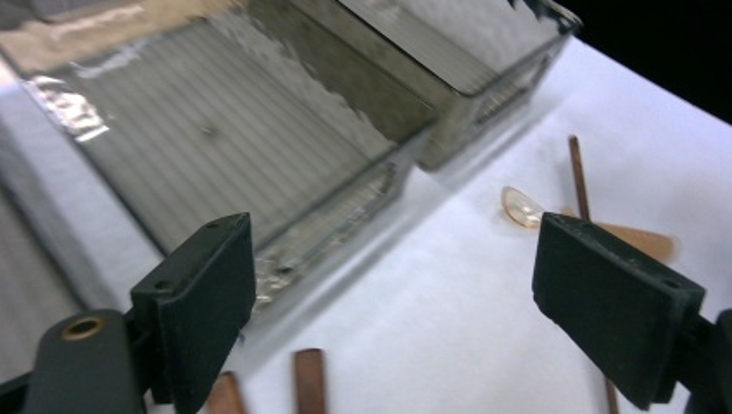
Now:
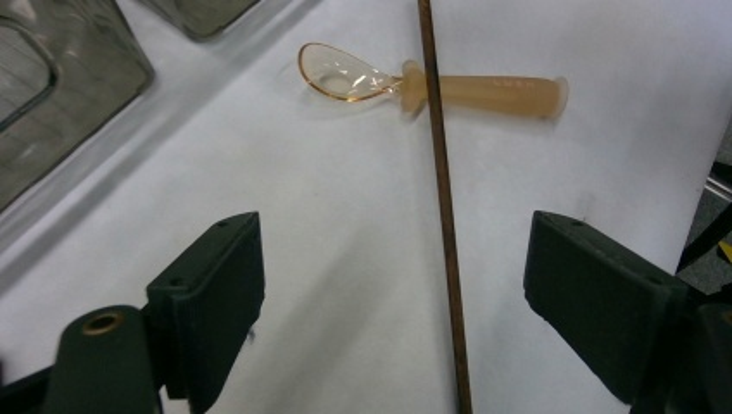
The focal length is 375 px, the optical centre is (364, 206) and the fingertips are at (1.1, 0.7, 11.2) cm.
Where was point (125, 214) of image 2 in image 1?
[386, 277]
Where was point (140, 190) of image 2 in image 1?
[397, 262]
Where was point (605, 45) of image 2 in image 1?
[700, 215]
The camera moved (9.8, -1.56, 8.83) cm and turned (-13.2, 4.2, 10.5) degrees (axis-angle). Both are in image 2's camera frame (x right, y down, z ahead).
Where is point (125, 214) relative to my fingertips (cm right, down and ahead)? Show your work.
In image 1: (386, 277)
Lens distortion: small
Without the rotation = (386, 277) rotated by (13.2, -4.2, -10.5) degrees = (363, 188)
Parallax in x = 363 − 125 = 238 px
Pixels from centre = 363 − 364 = -1 px
Depth = (focal length × move right − pixels from centre × move ahead) / parallax = (375 × 9.8 − (-1) × 8.83) / 238 = (3675 − (-8.83)) / 238 = 3683.83 / 238 = 15.5 cm
Right of the camera = (x − centre x) × depth / focal length = (125 − 364) × 15.5 / 375 = -9.9 cm
Down from the camera = (y − centre y) × depth / focal length = (214 − 206) × 15.5 / 375 = 0.3 cm
From the fingertips = (right, down, depth) − fingertips = (-9.9, 0.3, 15.5) − (1.1, 0.7, 11.2) = (-11.0, -0.4, 4.3) cm
Would closing now pinch that exact spot? no
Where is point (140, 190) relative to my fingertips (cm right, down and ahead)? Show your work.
In image 1: (397, 262)
Lens distortion: small
Without the rotation = (397, 262) rotated by (13.2, -4.2, -10.5) degrees = (371, 171)
Parallax in x = 371 − 140 = 231 px
Pixels from centre = 371 − 364 = 7 px
Depth = (focal length × move right − pixels from centre × move ahead) / parallax = (375 × 9.8 − 7 × 8.83) / 231 = (3675 − 61.81) / 231 = 3613.19 / 231 = 15.6 cm
Right of the camera = (x − centre x) × depth / focal length = (140 − 364) × 15.6 / 375 = -9.3 cm
Down from the camera = (y − centre y) × depth / focal length = (190 − 206) × 15.6 / 375 = -0.7 cm
From the fingertips = (right, down, depth) − fingertips = (-9.3, -0.7, 15.6) − (1.1, 0.7, 11.2) = (-10.4, -1.4, 4.4) cm
Would closing now pinch that exact spot? no
